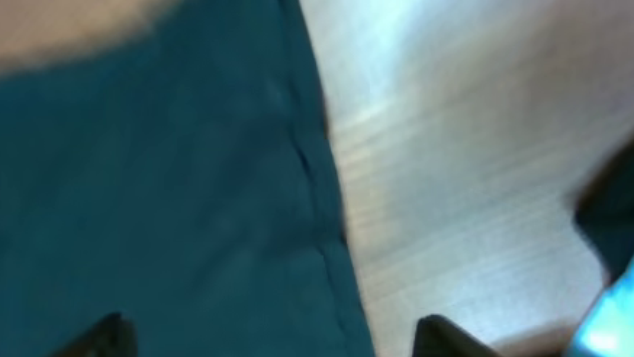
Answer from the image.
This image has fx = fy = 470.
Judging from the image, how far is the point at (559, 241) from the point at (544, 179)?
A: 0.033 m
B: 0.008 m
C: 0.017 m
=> A
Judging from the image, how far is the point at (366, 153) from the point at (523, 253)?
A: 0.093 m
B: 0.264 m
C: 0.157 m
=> A
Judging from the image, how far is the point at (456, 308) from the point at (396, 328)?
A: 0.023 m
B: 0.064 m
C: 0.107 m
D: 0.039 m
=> D
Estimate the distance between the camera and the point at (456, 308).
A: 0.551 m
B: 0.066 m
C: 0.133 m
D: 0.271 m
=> D
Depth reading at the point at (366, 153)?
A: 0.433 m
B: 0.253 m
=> B
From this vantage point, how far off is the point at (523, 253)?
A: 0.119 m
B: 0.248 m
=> B
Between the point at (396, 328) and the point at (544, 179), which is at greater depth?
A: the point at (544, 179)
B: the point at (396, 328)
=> B
